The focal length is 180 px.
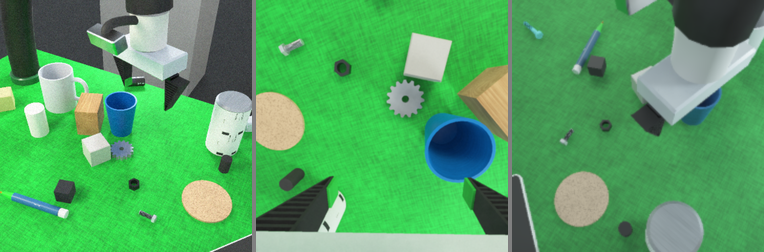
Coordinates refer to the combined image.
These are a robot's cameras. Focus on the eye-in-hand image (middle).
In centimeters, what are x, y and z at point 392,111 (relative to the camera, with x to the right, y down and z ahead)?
(1.5, -2.1, 24.5)

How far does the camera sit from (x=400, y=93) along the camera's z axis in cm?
22.8

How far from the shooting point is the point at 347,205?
29.2cm

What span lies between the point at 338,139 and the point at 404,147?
99 millimetres

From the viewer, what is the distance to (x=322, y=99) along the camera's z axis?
0.252m

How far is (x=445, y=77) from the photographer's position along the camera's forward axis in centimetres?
22.6

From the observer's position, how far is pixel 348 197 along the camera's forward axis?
288 mm

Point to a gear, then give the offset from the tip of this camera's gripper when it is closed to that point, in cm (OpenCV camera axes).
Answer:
[408,104], offset (2.1, -7.8, 8.7)

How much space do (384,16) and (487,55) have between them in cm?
13.8

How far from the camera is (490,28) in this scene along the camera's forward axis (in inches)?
8.08

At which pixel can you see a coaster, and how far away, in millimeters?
[274,121], 264 millimeters

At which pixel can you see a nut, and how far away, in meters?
(338, 65), 0.232 meters

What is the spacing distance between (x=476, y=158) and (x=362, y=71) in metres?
0.175

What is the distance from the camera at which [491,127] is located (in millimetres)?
202

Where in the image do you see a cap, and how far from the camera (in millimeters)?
(292, 179), 258 millimeters

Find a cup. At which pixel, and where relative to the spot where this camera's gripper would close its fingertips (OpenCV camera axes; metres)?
(457, 147), offset (0.083, -0.022, 0.077)

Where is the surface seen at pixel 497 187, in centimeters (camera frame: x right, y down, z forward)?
(17.6, 9.3, 25.5)

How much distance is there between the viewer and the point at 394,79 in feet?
0.767

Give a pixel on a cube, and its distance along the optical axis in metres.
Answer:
(427, 58), 0.183 metres

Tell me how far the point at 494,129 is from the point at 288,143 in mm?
282
